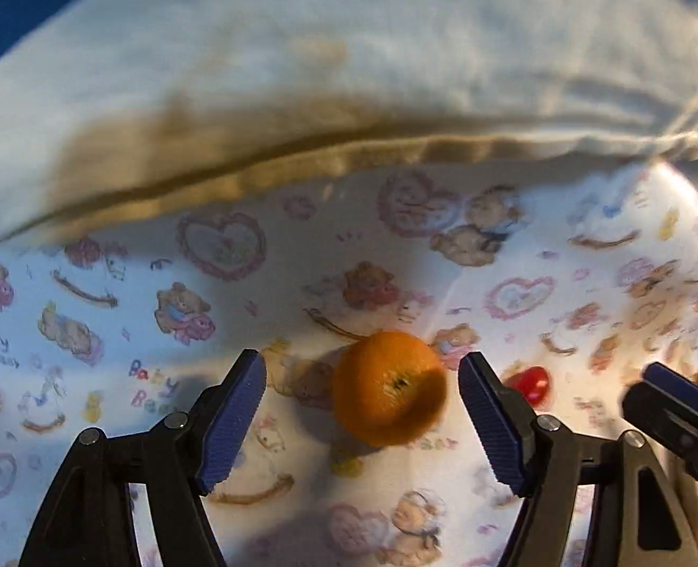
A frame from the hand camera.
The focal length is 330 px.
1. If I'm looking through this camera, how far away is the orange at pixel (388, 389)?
Around 12 cm
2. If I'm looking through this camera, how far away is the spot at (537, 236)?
Around 11 cm
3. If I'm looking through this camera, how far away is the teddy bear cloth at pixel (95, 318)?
Around 13 cm
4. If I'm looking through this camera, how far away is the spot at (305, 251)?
Around 12 cm
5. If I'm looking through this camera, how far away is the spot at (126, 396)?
Around 13 cm
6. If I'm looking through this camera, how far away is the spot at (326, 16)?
Around 3 cm
